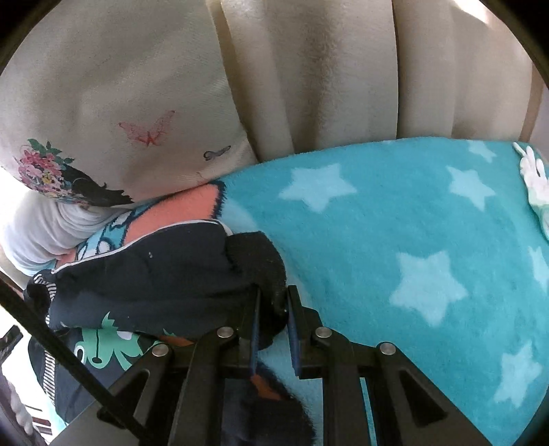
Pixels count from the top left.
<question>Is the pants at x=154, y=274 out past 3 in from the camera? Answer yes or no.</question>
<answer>Yes</answer>
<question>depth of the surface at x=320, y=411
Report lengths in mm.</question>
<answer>85</answer>
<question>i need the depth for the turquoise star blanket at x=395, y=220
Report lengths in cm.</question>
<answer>13.2</answer>
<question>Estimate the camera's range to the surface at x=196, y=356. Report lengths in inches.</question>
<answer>2.4</answer>
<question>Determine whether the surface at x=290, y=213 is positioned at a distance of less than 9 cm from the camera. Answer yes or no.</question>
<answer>No</answer>
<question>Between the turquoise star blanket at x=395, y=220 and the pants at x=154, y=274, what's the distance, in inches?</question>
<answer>7.2</answer>
